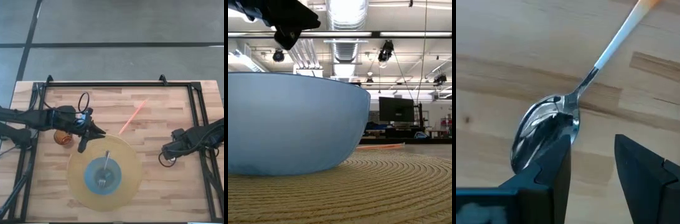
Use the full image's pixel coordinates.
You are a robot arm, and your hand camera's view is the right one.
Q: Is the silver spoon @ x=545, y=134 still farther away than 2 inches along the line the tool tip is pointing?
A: No.
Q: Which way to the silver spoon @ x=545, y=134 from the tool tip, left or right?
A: Left.
